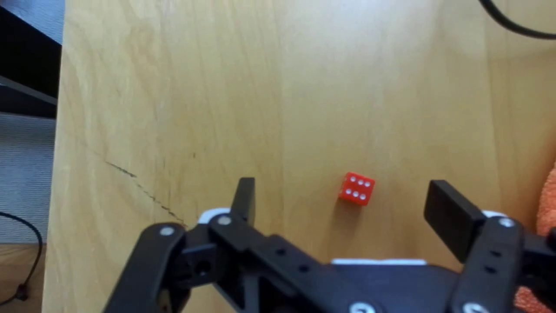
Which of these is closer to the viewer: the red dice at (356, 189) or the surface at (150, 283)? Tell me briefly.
The surface at (150, 283) sits closer.
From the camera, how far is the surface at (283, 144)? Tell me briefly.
About 7.6 inches from the camera.
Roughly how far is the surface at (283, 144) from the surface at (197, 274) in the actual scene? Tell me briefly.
Estimated: 3.9 inches.
